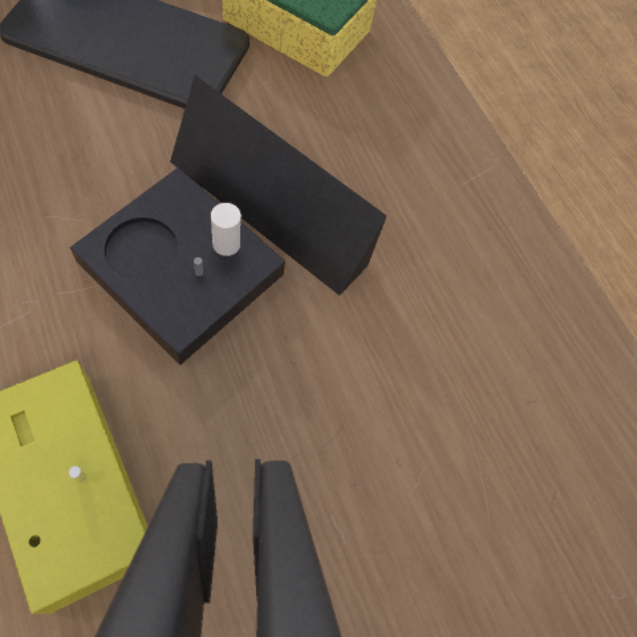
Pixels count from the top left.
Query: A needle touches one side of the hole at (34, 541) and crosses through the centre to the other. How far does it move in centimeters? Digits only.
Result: 0.5
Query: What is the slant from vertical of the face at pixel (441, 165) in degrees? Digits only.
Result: 90
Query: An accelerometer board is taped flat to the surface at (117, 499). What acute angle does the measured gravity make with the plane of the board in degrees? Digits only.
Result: 90
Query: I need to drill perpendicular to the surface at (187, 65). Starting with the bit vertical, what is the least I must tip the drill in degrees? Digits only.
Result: 0
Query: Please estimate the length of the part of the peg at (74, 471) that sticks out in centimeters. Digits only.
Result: 1.1
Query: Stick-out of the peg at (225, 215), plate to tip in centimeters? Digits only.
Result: 2.7
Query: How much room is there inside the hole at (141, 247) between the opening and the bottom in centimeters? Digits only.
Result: 0.4
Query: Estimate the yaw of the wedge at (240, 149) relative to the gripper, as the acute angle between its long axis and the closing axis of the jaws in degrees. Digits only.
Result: 43
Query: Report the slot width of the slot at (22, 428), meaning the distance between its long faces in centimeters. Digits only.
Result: 0.6
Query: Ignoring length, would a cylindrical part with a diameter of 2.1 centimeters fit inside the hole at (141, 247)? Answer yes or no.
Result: yes
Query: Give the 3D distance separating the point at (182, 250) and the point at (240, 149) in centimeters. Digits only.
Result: 6.4
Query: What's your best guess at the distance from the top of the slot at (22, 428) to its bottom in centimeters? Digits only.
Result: 0.4
